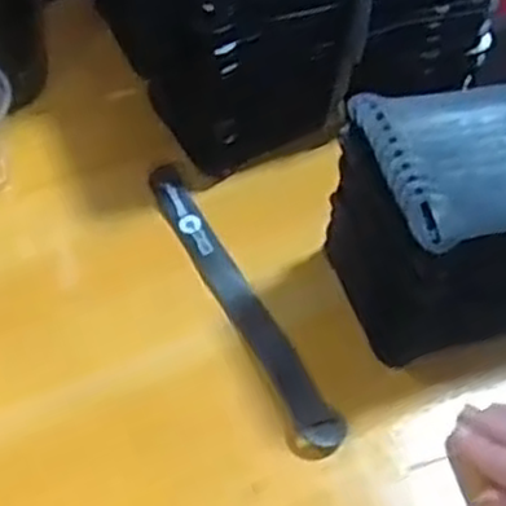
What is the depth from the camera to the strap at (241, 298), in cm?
48.3
